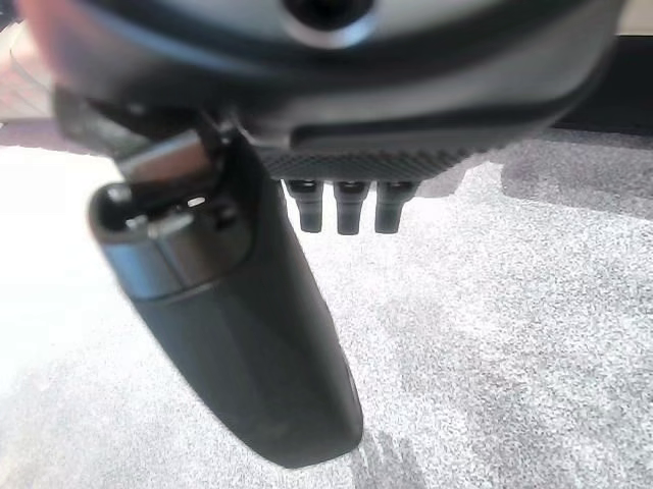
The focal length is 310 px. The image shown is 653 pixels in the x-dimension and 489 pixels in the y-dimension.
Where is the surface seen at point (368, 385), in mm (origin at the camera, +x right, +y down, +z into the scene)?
(71, 212, 496)

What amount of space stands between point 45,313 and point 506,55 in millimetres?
1186

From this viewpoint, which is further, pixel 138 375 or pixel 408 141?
pixel 138 375

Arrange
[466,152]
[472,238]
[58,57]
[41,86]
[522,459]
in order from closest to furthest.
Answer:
[58,57] → [466,152] → [522,459] → [472,238] → [41,86]

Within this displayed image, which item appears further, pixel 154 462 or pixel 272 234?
pixel 154 462

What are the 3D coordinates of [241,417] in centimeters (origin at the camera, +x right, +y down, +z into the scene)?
(-2.2, 4.4, 8.3)

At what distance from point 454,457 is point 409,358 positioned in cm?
13.9

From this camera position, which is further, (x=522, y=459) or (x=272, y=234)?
(x=522, y=459)

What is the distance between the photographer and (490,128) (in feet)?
0.205

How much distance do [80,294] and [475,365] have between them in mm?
988

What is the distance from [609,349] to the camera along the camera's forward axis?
0.401 metres

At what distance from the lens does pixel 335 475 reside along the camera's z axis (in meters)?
0.463

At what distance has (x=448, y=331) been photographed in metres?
0.485

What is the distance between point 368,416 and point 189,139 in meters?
0.512

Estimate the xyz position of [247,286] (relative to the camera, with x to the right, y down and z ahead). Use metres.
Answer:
(-0.017, 0.007, 0.070)

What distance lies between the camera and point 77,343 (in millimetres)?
780

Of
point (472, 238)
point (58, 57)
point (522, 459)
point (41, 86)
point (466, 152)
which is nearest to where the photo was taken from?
point (58, 57)

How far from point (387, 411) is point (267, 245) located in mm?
481

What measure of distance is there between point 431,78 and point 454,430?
495 mm

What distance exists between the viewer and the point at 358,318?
549mm

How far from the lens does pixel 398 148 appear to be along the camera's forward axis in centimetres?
6.7

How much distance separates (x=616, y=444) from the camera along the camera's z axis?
1.188ft

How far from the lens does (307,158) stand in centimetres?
7.1
